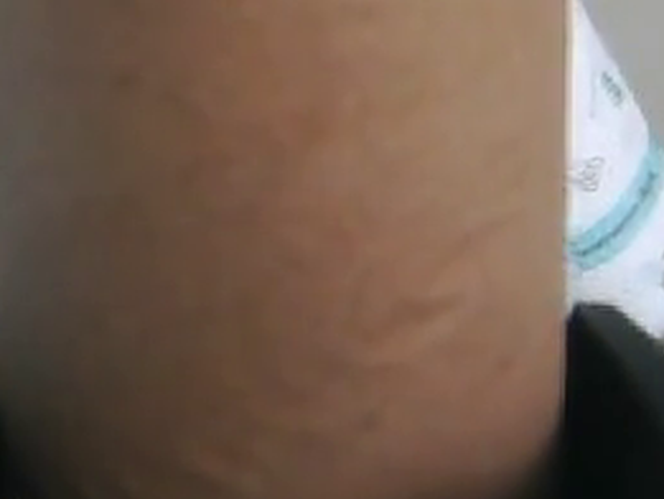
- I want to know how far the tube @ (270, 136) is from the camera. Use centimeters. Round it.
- 8 centimeters
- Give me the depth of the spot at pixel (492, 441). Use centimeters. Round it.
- 10 centimeters
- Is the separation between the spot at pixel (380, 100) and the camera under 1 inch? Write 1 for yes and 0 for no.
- 0
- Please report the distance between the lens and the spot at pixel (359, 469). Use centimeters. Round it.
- 9 centimeters
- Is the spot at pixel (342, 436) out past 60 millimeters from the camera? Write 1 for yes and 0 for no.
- 1
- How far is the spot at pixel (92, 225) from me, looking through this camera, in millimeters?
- 83 millimeters
